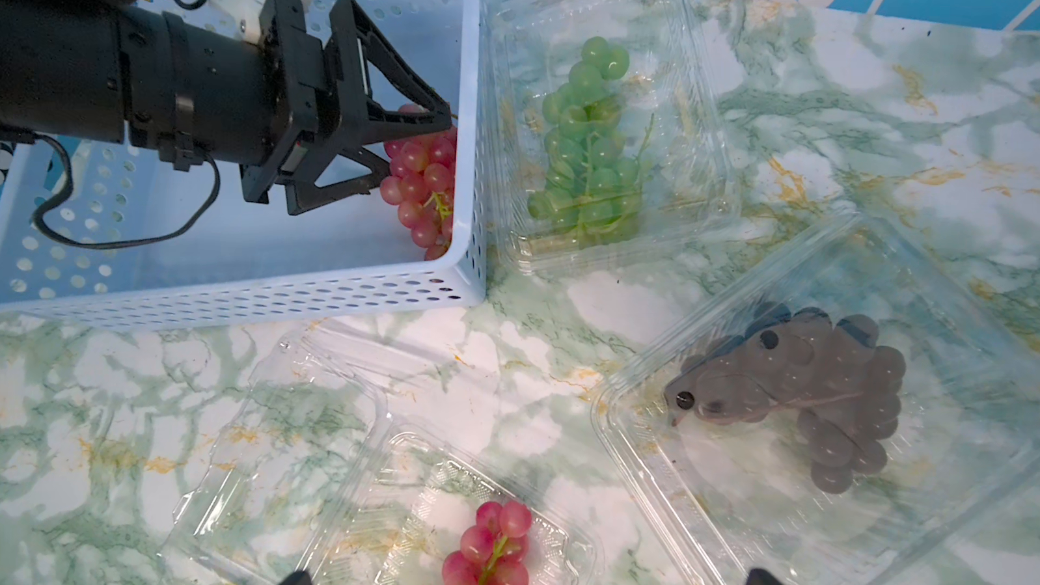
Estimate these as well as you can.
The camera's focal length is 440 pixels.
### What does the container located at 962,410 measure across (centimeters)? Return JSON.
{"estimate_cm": 22.3}

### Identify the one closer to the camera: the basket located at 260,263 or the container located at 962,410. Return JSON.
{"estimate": "container"}

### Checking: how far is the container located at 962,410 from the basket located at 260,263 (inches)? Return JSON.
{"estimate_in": 18.6}

